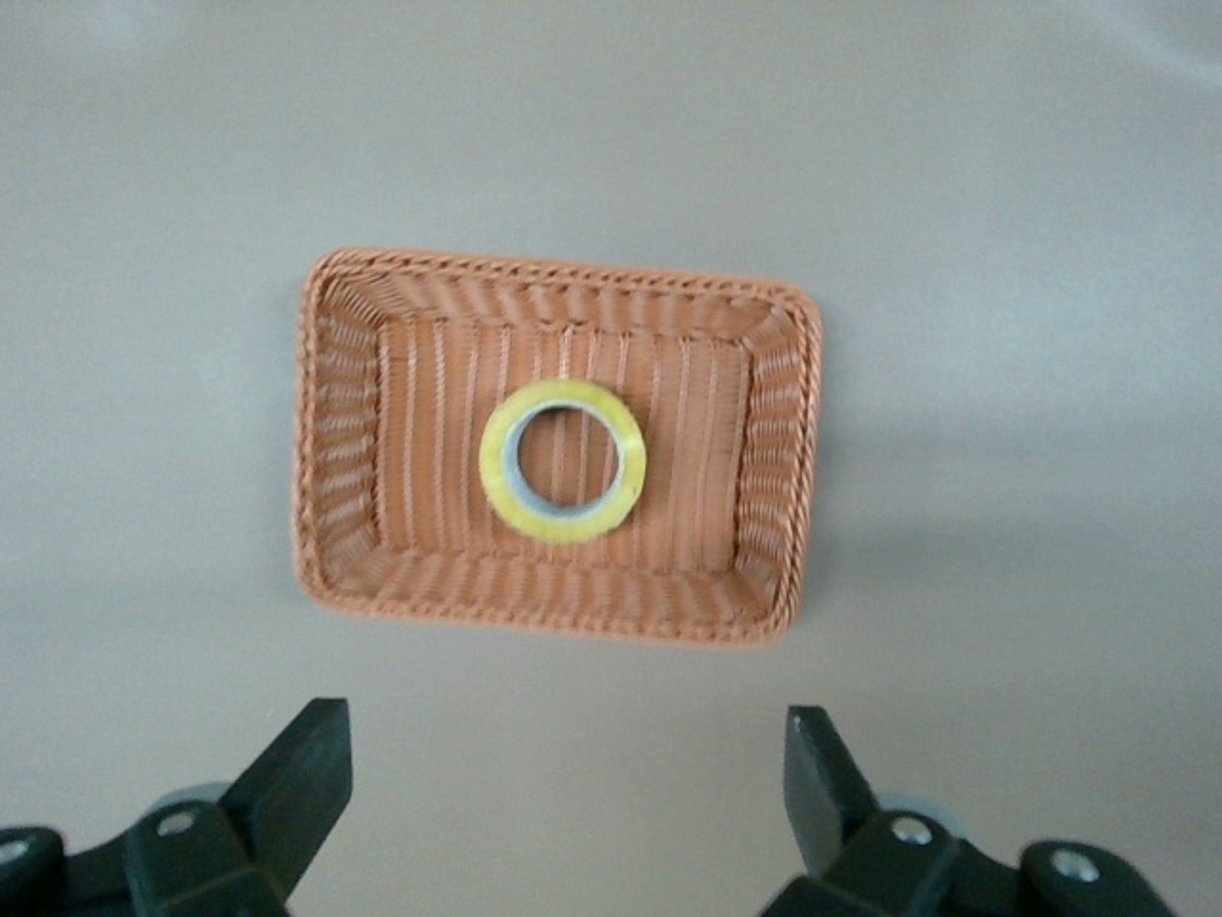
**Question:** Edge to edge, how wide is the tape seen at column 537, row 516? Report lengths in inches.
**Answer:** 4.5 in

**Question:** For this image, determine the depth of the brown basket seen at column 417, row 339. Report lengths in inches.
**Answer:** 21.4 in

**Question:** If you stretched a string from the tape seen at column 537, row 516 straight to the brown basket seen at column 417, row 339, how long would it be? Report lengths in inches.
**Answer:** 6.3 in

**Question:** Before I do anything, I need to know how wide the brown basket seen at column 417, row 339 is. Report lengths in inches.
**Answer:** 9.6 in

**Question:** If you measured the brown basket seen at column 417, row 339 with a tape, what would you get along its longest side? Report lengths in inches.
**Answer:** 13.6 in

**Question:** Please tell me the depth of the tape seen at column 537, row 516 as seen from the camera. Report lengths in inches.
**Answer:** 20.4 in

